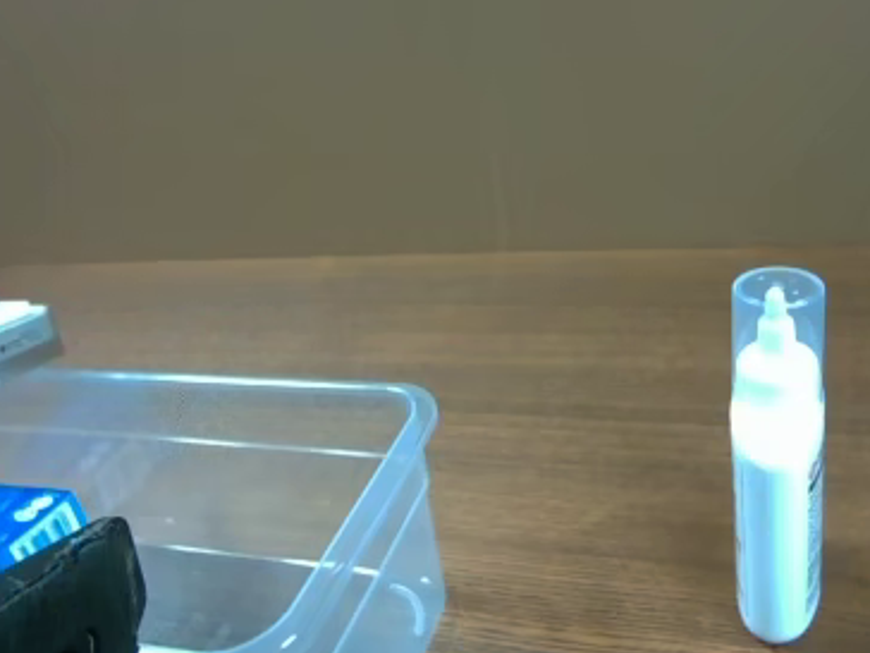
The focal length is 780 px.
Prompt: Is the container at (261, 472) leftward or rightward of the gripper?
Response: left

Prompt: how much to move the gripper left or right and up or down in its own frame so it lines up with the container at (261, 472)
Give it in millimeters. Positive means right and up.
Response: -123, -152

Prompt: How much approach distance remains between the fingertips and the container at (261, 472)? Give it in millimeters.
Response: 205

